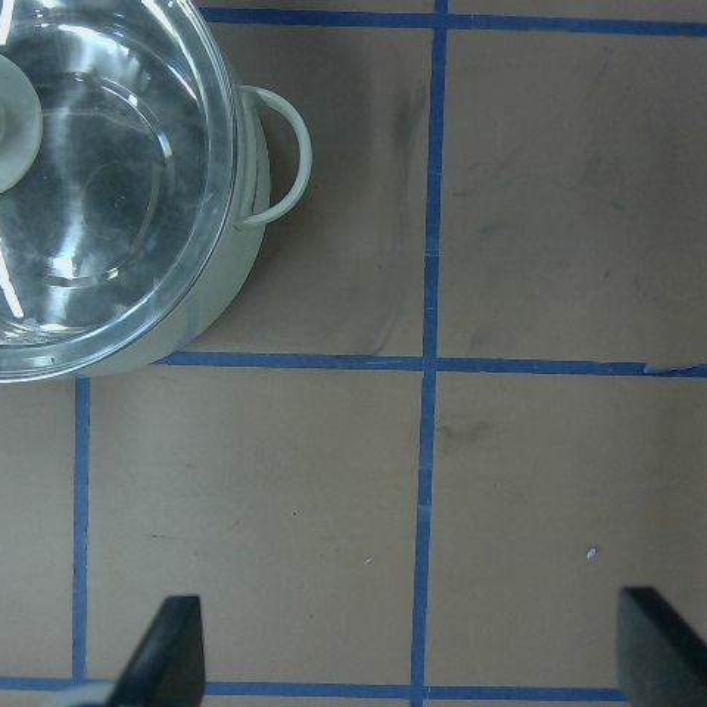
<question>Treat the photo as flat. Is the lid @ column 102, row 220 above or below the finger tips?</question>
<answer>Above</answer>
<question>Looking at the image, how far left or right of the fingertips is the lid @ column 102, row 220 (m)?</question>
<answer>Left: 0.15 m</answer>
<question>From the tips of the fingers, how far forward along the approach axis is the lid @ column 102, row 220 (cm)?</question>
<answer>23 cm</answer>
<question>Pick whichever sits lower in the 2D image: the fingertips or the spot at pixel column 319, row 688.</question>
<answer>The spot at pixel column 319, row 688</answer>
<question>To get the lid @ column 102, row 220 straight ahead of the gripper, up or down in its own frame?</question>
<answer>Up</answer>
